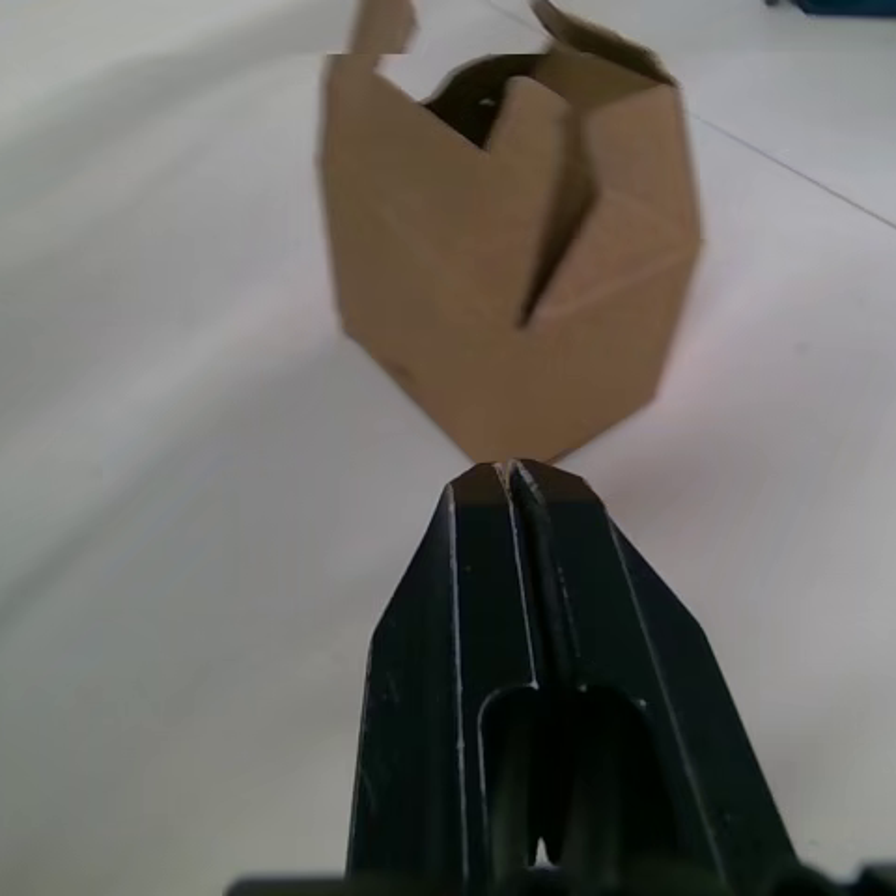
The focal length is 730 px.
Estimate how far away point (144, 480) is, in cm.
23.2
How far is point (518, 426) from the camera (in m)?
0.207
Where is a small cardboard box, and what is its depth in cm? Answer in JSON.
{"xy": [512, 213], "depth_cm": 16.5}
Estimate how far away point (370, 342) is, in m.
0.250
